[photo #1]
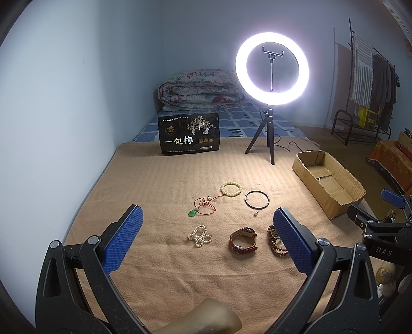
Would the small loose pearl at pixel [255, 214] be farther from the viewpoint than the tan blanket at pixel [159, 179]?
Nope.
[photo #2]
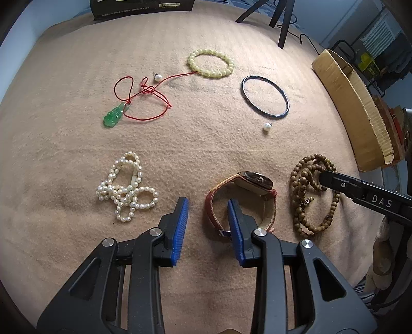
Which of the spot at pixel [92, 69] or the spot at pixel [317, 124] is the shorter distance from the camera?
spot at pixel [92, 69]
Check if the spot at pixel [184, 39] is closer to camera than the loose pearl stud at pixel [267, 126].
Nope.
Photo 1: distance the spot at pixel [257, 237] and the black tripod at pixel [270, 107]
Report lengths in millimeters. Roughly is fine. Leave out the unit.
433
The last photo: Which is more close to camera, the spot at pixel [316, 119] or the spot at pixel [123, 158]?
spot at pixel [123, 158]
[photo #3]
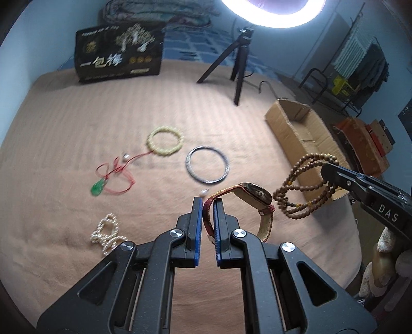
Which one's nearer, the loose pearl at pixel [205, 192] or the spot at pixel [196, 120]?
loose pearl at pixel [205, 192]
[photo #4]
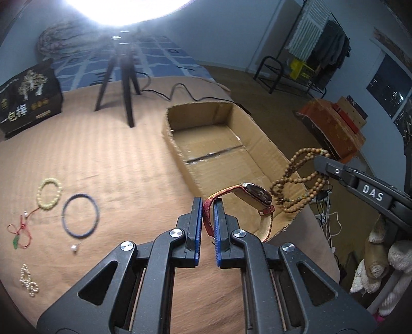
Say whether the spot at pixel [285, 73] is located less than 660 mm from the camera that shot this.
Nope.
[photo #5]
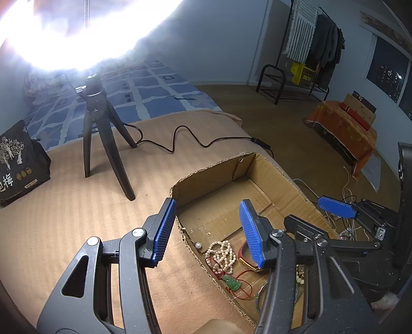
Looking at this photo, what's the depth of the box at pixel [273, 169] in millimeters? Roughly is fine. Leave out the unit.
243
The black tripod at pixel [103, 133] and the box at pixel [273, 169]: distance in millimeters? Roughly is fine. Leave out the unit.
266
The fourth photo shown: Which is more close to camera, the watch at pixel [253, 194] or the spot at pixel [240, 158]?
watch at pixel [253, 194]
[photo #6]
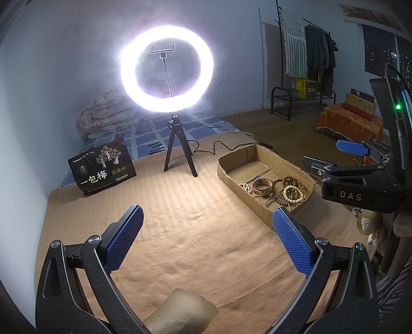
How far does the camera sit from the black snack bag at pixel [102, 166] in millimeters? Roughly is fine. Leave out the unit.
467
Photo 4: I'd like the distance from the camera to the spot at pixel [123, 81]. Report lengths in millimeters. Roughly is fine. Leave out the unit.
251
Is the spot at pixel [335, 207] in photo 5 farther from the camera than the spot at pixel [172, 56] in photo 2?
Nope.
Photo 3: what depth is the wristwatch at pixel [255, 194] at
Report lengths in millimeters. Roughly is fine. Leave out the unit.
117
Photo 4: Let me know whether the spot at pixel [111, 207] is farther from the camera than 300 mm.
Nope.
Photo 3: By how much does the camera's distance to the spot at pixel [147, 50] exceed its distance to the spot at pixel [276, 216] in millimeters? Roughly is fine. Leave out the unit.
59
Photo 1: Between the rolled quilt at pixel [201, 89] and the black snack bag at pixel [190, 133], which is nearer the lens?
black snack bag
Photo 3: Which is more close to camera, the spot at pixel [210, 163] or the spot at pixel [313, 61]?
spot at pixel [210, 163]
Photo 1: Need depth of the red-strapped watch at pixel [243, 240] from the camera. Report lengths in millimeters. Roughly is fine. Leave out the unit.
309
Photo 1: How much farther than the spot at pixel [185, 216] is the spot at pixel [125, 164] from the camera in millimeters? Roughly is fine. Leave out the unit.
193
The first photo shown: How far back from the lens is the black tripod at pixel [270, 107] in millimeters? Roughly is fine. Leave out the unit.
514
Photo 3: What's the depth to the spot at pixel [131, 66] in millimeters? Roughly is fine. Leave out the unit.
309
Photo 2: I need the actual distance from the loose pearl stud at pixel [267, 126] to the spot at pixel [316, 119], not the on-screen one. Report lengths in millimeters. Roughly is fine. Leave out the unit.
108
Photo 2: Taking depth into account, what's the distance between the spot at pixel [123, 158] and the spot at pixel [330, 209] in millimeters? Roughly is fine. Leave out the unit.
236
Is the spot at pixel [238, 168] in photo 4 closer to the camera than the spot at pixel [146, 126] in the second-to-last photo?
Yep.
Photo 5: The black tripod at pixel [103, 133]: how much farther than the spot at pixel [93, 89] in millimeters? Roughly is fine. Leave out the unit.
33
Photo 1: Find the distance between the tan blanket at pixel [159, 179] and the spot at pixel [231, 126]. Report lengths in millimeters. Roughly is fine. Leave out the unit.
575
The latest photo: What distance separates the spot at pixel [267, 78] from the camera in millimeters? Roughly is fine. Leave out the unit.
1882
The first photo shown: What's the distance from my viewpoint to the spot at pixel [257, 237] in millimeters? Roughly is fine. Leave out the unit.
311
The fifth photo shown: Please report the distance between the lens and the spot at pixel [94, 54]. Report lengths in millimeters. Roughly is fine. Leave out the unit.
117
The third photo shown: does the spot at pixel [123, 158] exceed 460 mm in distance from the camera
Nope.
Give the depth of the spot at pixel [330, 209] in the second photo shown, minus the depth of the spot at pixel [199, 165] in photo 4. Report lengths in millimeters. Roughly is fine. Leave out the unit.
-127
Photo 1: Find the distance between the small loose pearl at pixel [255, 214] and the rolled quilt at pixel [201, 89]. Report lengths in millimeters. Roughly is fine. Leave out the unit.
1065
